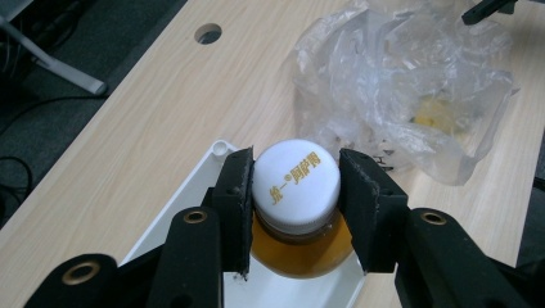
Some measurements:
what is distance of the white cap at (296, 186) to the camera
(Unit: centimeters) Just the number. 9.1
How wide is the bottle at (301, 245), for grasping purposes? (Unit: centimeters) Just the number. 2.7
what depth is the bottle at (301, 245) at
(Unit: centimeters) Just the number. 10.2
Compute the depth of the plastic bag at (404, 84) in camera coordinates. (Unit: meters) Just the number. 0.304
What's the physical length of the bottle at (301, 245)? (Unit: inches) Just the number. 2.1
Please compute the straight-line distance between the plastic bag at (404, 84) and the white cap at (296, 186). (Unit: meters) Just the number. 0.268
